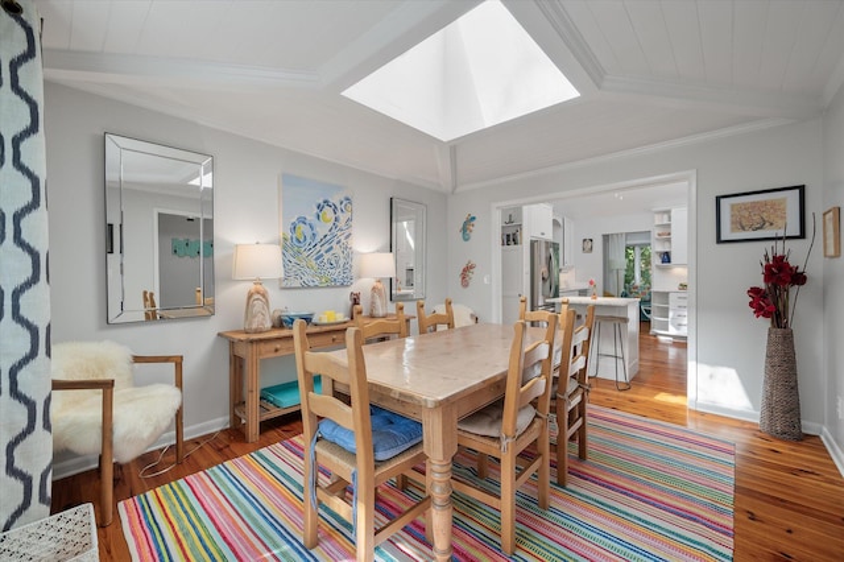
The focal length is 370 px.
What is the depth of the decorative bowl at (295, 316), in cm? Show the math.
Edge pixels: (280, 319), (312, 319)
Physical span ≈ 26.8 cm
Span in pixels = 312 − 280 = 32 px
Depth = focal length × physical span / span in pixels = 370 × 26.8 / 32 = 309.9 cm
